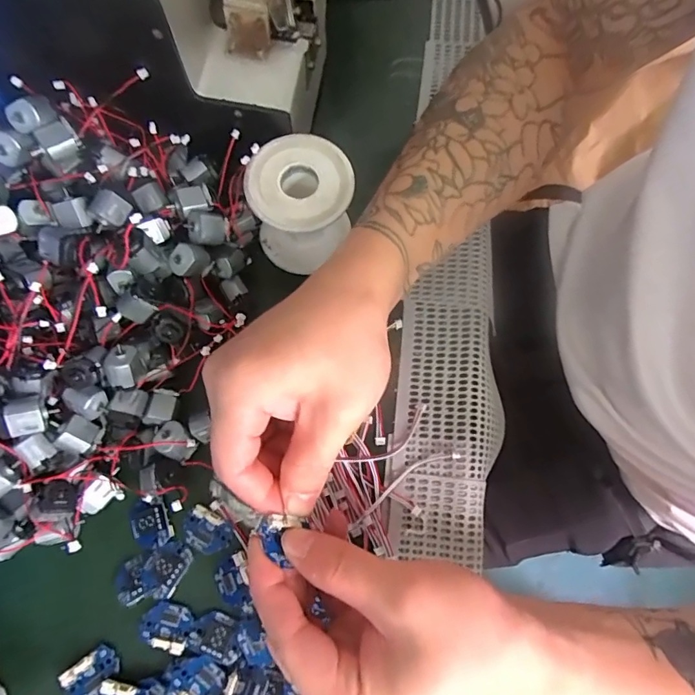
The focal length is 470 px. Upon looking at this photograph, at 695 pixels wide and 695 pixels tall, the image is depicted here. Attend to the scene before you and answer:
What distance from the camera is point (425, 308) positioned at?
322mm

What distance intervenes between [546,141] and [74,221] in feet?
0.934

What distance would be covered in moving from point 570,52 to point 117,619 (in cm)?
42.1

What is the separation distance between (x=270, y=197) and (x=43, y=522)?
22.3 centimetres

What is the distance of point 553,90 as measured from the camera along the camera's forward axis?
0.279 metres

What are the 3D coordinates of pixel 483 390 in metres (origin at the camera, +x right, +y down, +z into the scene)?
(0.090, 0.028, 0.309)

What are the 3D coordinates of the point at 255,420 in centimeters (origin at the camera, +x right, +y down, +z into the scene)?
(-4.0, 3.2, 20.4)

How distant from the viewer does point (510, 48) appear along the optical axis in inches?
10.86

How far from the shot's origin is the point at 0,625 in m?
0.269

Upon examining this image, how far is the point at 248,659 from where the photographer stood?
0.263m

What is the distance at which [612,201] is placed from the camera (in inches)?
14.62

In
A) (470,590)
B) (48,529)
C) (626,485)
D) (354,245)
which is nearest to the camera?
(470,590)

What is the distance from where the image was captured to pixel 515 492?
1.275 feet

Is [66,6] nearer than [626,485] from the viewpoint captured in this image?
Yes

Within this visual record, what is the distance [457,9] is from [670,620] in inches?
18.28

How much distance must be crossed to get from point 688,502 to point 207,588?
0.322 meters

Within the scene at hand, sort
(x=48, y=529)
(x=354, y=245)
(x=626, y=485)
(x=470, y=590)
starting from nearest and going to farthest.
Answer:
1. (x=470, y=590)
2. (x=354, y=245)
3. (x=48, y=529)
4. (x=626, y=485)

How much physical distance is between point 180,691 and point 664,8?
17.17 inches

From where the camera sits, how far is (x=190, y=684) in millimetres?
257

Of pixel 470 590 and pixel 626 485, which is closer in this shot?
pixel 470 590

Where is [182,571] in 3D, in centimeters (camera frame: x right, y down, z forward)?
(-9.7, 13.1, 27.5)

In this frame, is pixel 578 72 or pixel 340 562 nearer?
pixel 340 562

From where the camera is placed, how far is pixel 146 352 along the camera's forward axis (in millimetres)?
280
